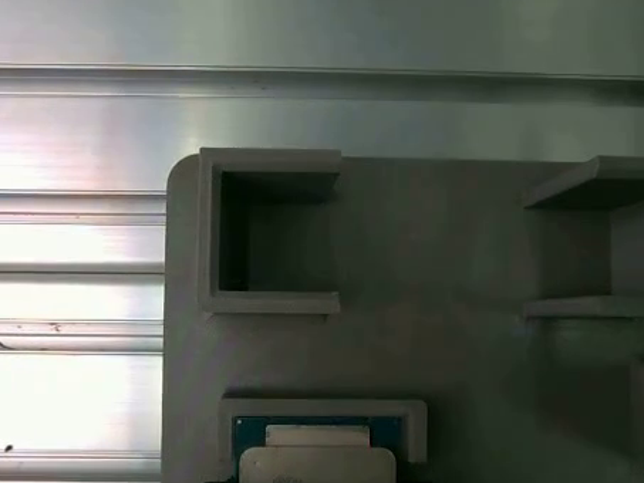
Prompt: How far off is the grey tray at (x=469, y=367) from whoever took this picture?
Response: 6.7 in

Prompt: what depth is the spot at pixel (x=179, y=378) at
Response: 6.4 in

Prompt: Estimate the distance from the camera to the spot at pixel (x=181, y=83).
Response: 7.1 in

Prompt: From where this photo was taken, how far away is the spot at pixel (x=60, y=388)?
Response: 6.4 in

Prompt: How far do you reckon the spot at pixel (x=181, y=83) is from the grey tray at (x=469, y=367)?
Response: 4.9 in

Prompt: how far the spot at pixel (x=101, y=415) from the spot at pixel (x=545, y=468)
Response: 5.3 in

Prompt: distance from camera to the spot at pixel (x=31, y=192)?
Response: 6.7 in

